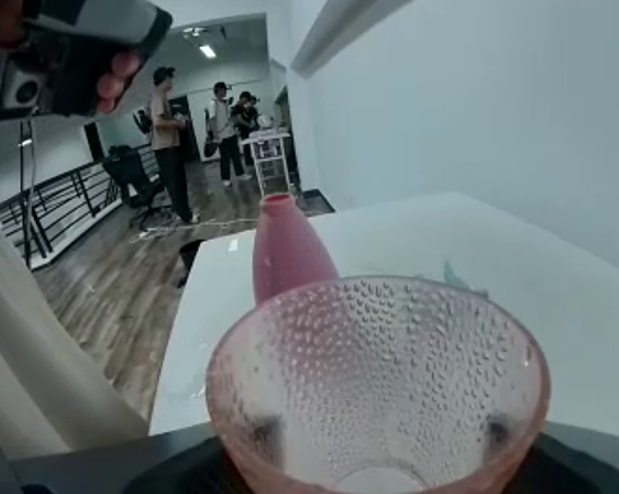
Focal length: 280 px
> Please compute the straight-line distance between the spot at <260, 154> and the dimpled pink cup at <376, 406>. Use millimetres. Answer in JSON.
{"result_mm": 4005}
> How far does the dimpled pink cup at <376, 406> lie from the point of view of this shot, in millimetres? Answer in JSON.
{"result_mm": 94}
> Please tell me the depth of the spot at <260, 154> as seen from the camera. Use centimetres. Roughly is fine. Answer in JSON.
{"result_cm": 382}
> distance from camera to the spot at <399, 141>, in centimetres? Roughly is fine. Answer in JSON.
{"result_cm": 108}
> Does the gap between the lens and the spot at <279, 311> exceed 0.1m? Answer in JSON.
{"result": false}
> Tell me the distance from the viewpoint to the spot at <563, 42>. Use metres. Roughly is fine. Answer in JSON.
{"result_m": 0.31}
